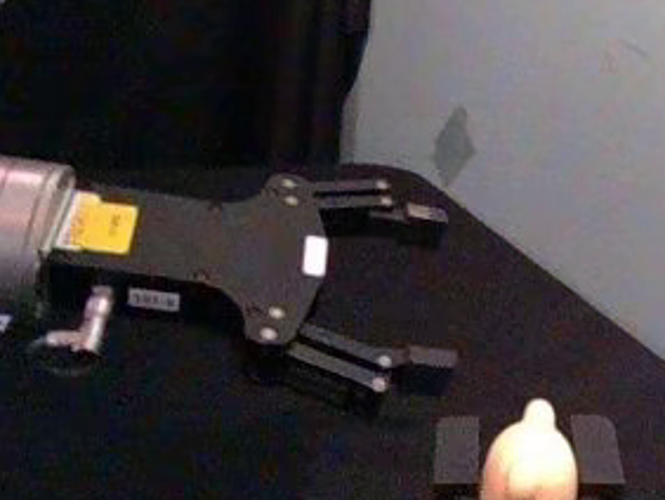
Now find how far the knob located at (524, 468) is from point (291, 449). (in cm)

34.2 cm

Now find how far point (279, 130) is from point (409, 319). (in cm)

43.0 cm

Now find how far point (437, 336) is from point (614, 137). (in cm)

18.3 cm

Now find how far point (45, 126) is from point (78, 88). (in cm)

4.8 cm

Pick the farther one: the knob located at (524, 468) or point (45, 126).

point (45, 126)

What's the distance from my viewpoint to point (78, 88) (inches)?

37.4 in

